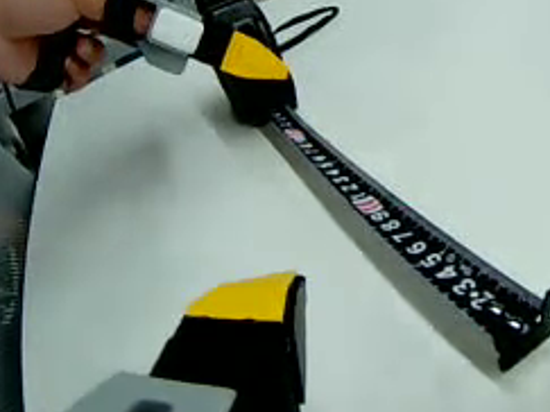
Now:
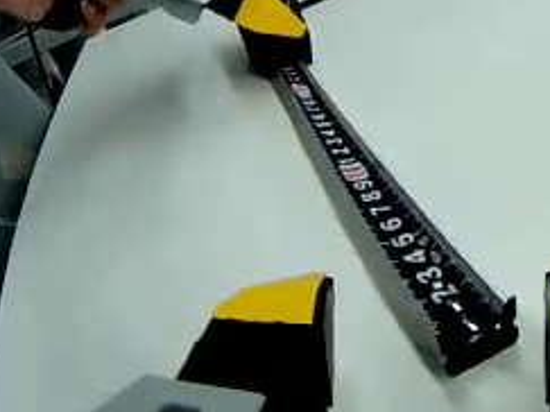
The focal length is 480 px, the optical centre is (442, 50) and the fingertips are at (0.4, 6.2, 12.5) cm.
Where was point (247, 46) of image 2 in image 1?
[230, 95]
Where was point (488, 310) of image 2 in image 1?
[526, 307]
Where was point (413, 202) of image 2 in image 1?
[433, 225]
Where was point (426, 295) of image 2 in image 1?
[466, 304]
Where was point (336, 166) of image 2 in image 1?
[350, 202]
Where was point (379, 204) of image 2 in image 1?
[400, 232]
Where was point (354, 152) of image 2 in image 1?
[363, 187]
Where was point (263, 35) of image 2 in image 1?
[254, 80]
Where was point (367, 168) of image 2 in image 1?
[380, 200]
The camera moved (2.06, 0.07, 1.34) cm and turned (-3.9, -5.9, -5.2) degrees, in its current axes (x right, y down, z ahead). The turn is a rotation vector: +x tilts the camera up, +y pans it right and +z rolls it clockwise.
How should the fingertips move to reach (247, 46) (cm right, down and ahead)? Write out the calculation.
In image 1: (230, 95)
Lens distortion: too large to triangulate
Estimated depth ~ 32.8 cm
Right of the camera ~ -14.1 cm
Down from the camera ~ -0.3 cm
Offset = (right, down, depth) - fingertips = (-14.1, -0.3, 32.8) - (0.4, 6.2, 12.5) = (-14.5, -6.5, 20.3) cm
If I closed now, would that point be between the fingertips? no
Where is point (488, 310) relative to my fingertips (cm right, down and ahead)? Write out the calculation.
In image 1: (526, 307)
Lens distortion: significant, but it mostly cancels in the depth
Without the rotation = (526, 307) rotated by (3.9, 5.9, 5.2) degrees = (552, 280)
Shift in x = 552 - 488 = 64 px
Pixels from centre = 552 - 442 = 110 px
Depth = (focal length * move right - pixels from centre * move ahead) / shift = (480 * 2.06 - 110 * 1.34) / 64 = (988.8 - 147.4) / 64 = 841.4 / 64 = 13.1 cm
Right of the camera ~ 1.4 cm
Down from the camera ~ 7.9 cm
Offset = (right, down, depth) - fingertips = (1.4, 7.9, 13.1) - (0.4, 6.2, 12.5) = (1.0, 1.7, 0.6) cm
If I closed now, would that point be between the fingertips? no
